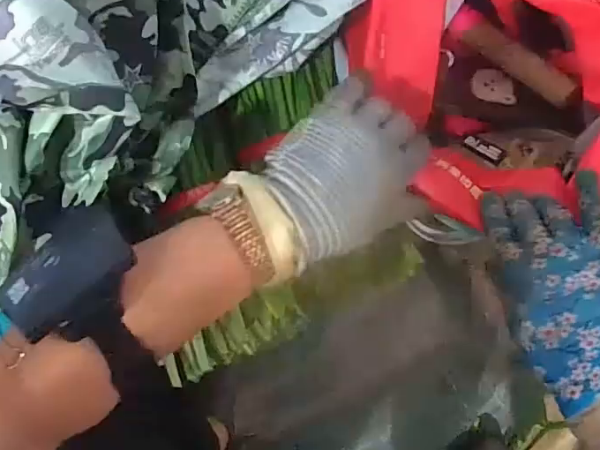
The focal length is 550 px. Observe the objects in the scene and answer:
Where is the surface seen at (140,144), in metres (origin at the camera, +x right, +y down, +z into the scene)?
(-0.120, -0.058, 0.392)

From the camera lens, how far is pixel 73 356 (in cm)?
25.0

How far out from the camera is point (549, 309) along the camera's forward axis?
30.9 centimetres

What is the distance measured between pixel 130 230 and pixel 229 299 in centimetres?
13.9

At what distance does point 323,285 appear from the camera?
0.710 m

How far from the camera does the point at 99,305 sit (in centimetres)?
25.2

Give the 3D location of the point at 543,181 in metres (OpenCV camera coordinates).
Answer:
(0.180, -0.032, 0.375)

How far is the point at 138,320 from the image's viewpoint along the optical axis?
0.893ft

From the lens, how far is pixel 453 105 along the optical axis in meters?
0.471

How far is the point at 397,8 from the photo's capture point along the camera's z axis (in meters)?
0.403

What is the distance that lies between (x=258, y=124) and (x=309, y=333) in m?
0.360

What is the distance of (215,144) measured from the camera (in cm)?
42.5

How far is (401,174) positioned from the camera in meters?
0.353

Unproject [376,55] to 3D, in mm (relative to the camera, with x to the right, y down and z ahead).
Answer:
(57, -131, 401)
